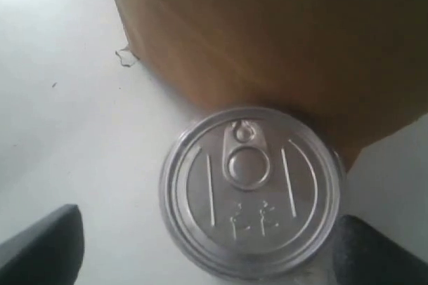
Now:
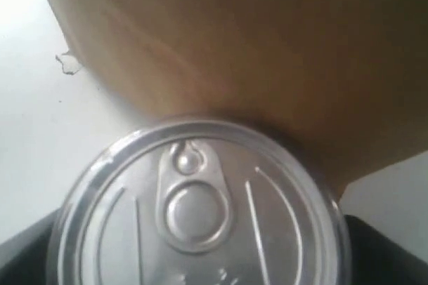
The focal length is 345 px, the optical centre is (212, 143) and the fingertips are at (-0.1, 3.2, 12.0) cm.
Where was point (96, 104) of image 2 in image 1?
[148, 92]
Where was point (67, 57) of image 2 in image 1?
[125, 52]
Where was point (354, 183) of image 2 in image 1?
[361, 156]
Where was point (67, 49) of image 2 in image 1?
[124, 45]
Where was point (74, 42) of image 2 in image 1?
[138, 39]
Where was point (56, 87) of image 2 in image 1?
[116, 76]
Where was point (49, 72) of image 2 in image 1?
[110, 63]
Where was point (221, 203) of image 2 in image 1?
[265, 161]
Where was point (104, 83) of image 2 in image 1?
[156, 75]
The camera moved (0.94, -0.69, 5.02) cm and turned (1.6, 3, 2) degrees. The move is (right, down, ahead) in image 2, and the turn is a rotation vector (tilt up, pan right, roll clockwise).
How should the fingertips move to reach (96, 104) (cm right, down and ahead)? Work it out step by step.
Same point in image 1: (148, 92)
Lens distortion: small
Corrected for the turn = (148, 92) rotated by (-1.6, -3, -2) degrees = (128, 104)
Shift in x = 128 − 96 = 32 px
Pixels from centre = 128 − 212 = -84 px
Depth = (focal length × move right − pixels from centre × move ahead) / shift = (345 × 0.94 − (-84) × 5.02) / 32 = (324.3 − (-421.68)) / 32 = 745.98 / 32 = 23.3 cm
Right of the camera = (x − centre x) × depth / focal length = (96 − 212) × 23.3 / 345 = -7.8 cm
Down from the camera = (y − centre y) × depth / focal length = (104 − 143) × 23.3 / 345 = -2.6 cm
Offset = (right, down, depth) − fingertips = (-7.8, -2.6, 23.3) − (-0.1, 3.2, 12.0) = (-7.7, -5.8, 11.3) cm
Between the fingers? no
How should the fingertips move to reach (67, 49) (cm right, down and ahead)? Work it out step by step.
Same point in image 1: (124, 45)
Lens distortion: small
Corrected for the turn = (124, 45) rotated by (-1.6, -3, -2) degrees = (102, 57)
Shift in x = 102 − 67 = 35 px
Pixels from centre = 102 − 212 = -110 px
Depth = (focal length × move right − pixels from centre × move ahead) / shift = (345 × 0.94 − (-110) × 5.02) / 35 = (324.3 − (-552.2)) / 35 = 876.5 / 35 = 25.0 cm
Right of the camera = (x − centre x) × depth / focal length = (67 − 212) × 25.0 / 345 = -10.5 cm
Down from the camera = (y − centre y) × depth / focal length = (49 − 143) × 25.0 / 345 = -6.8 cm
Offset = (right, down, depth) − fingertips = (-10.5, -6.8, 25.0) − (-0.1, 3.2, 12.0) = (-10.4, -10.0, 13.0) cm
Between the fingers? no
